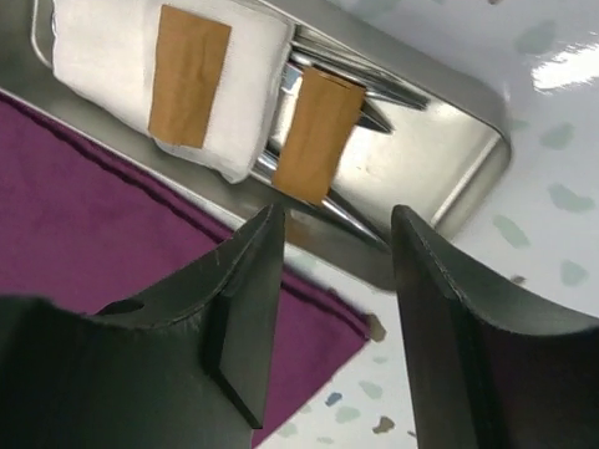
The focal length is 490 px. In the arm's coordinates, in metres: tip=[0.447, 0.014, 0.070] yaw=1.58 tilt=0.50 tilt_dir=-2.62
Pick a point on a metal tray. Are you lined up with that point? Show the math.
Metal tray: at (446, 153)
Going straight down, the gripper lands at: (375, 142)
Offset right in the image ≈ 0.028 m
Offset up in the image ≈ -0.001 m
Image right, in the arm's axes = (cos(yaw), sin(yaw)) = (cos(1.58), sin(1.58)) = (-0.009, 1.000)
Image up, in the arm's axes = (-sin(yaw), cos(yaw)) = (-1.000, -0.009)
Move = offset right × image right + offset up × image up = 0.028 × (-0.009, 1.000) + (-0.001) × (-1.000, -0.009) = (0.001, 0.028) m
Target = tip + move = (0.447, 0.014) + (0.001, 0.028) = (0.448, 0.042) m
Length of the move = √(0.001² + 0.028²) = 0.028 m
Lined up (within 0.02 m)? 0.028 ≥ 0.02, so no
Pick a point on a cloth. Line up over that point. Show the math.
Cloth: at (41, 213)
Going straight down, the gripper lands at: (375, 142)
Offset right in the image ≈ -0.187 m
Offset up in the image ≈ -0.062 m
Image right, in the arm's axes = (cos(yaw), sin(yaw)) = (cos(1.58), sin(1.58)) = (-0.009, 1.000)
Image up, in the arm's axes = (-sin(yaw), cos(yaw)) = (-1.000, -0.009)
Move = offset right × image right + offset up × image up = -0.187 × (-0.009, 1.000) + (-0.062) × (-1.000, -0.009) = (0.064, -0.186) m
Target = tip + move = (0.447, 0.014) + (0.064, -0.186) = (0.511, -0.172) m
Length of the move = √(0.064² + (-0.186)²) = 0.197 m
Lined up already (within 0.02 m)? 0.197 ≥ 0.02, so no
